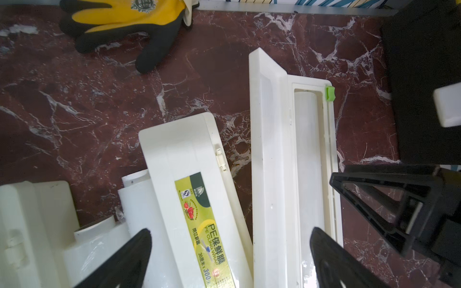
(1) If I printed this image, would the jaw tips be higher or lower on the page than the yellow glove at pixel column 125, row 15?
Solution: lower
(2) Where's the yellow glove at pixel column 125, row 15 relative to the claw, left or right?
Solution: left
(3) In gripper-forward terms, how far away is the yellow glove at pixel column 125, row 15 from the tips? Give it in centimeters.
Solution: about 24.4cm
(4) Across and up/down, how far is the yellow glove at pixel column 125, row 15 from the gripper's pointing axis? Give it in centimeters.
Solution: left 16.1cm and up 14.2cm
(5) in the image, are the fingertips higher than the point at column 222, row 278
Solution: yes
